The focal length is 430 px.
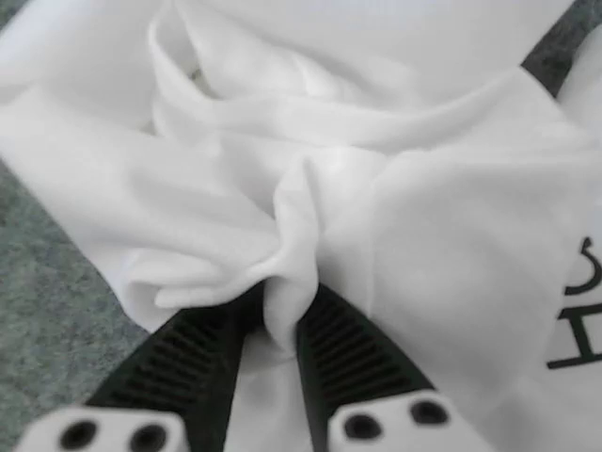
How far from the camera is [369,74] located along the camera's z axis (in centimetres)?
12.6

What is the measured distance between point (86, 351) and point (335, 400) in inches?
2.92

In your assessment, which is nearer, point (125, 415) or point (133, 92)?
point (125, 415)

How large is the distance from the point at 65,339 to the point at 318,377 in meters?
0.07

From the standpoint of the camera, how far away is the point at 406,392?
97 millimetres

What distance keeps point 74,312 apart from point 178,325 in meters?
0.03

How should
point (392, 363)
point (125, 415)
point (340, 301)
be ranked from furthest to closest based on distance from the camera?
point (340, 301) > point (392, 363) > point (125, 415)

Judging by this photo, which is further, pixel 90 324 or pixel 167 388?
pixel 90 324

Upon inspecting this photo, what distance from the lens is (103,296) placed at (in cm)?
12.0

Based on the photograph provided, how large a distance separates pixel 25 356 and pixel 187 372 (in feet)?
0.18

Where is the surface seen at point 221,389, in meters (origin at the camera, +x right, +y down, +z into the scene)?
(-0.018, 0.041, 0.105)

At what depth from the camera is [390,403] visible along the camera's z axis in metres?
0.09

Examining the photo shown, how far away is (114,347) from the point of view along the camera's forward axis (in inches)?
4.87

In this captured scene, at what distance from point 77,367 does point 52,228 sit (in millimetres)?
42

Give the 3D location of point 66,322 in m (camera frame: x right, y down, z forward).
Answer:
(-0.065, 0.029, 0.121)

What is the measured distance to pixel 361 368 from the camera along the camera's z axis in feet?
0.34

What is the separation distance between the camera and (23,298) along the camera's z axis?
0.390 ft

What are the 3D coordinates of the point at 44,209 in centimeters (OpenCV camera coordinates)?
(-6.7, -0.3, 11.4)

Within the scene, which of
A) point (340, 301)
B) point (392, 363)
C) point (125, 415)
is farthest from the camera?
point (340, 301)

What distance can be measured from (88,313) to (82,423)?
0.146 ft

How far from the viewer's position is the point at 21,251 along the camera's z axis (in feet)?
0.38

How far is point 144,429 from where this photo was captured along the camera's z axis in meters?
0.08

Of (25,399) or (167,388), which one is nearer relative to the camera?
(167,388)
